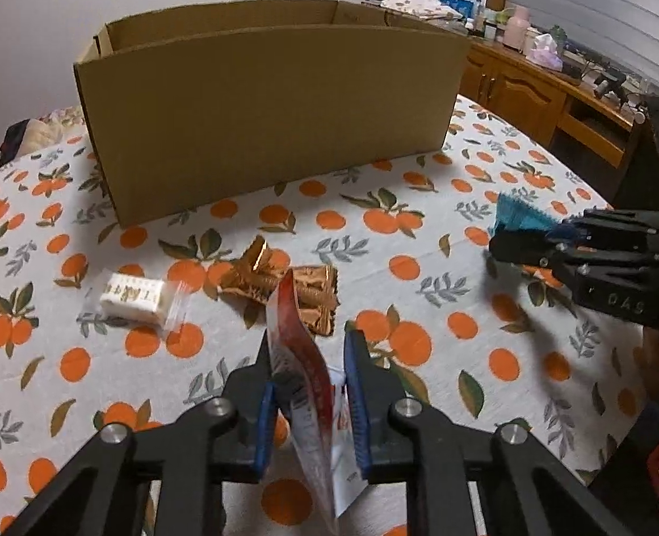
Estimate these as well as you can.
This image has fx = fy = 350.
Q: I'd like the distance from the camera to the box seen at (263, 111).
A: 20.8 cm
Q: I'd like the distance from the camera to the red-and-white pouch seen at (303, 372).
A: 9.5 cm
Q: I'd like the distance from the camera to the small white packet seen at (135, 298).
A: 16.3 cm
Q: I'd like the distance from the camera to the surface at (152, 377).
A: 15.1 cm
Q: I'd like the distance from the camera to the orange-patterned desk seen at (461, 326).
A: 19.0 cm
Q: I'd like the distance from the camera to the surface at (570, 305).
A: 20.7 cm
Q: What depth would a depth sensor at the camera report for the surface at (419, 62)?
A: 23.7 cm
